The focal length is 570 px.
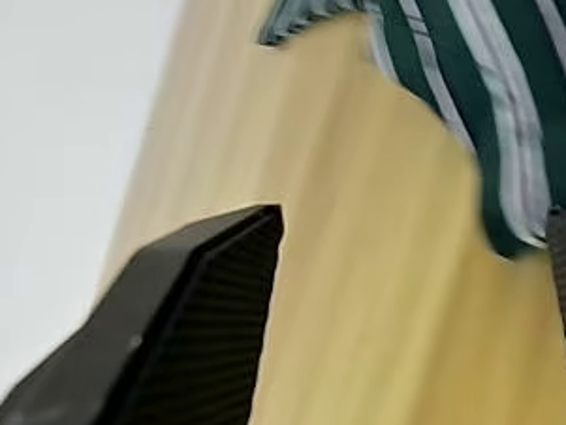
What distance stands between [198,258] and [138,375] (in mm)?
17

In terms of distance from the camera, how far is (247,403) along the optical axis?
0.298 feet

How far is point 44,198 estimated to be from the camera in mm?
736

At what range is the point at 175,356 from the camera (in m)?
0.068

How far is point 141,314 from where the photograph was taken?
68mm

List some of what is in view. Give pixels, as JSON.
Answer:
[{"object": "sleeve", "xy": [546, 42]}]

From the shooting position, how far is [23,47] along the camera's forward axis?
2.263 feet

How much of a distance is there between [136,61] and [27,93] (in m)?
0.118

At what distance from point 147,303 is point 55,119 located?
701mm

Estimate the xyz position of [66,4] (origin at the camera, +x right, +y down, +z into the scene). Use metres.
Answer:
(-0.239, -0.237, 0.690)

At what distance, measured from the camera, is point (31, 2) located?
679 mm

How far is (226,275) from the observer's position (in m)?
0.080

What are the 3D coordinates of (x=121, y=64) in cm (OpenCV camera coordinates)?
(-18.8, -17.8, 72.0)

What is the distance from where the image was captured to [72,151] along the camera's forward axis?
731mm
